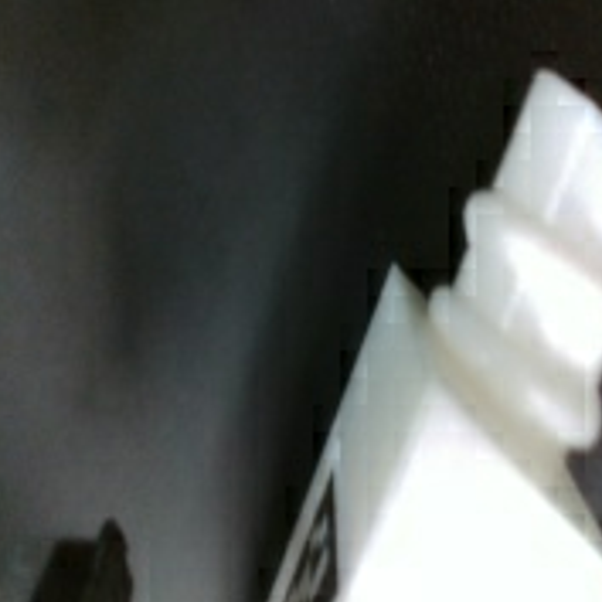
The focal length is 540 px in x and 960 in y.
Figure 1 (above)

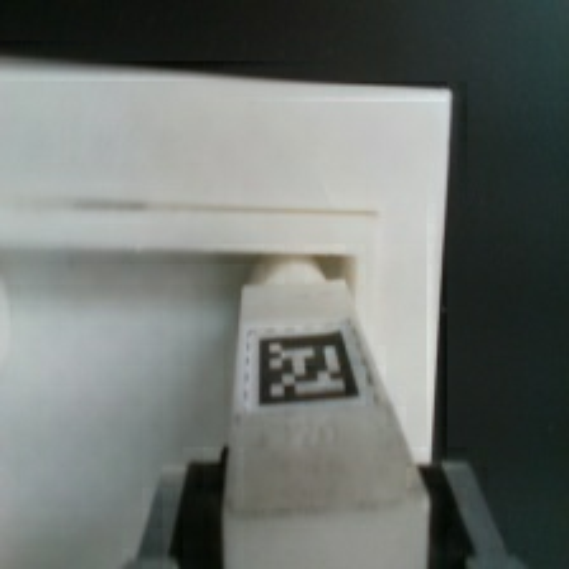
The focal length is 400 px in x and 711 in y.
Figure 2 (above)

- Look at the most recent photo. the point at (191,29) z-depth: 13.8cm
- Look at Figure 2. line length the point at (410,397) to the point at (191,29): 10.0cm
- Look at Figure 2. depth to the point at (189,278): 14.7cm
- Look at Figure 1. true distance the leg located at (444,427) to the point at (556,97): 3.2cm
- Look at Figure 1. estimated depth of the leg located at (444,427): 7.0cm
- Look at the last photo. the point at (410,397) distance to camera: 12.8cm
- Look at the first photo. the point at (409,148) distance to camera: 9.0cm
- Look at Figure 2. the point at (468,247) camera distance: 15.4cm
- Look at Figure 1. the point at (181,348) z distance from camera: 9.6cm
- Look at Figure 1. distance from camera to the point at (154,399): 9.8cm
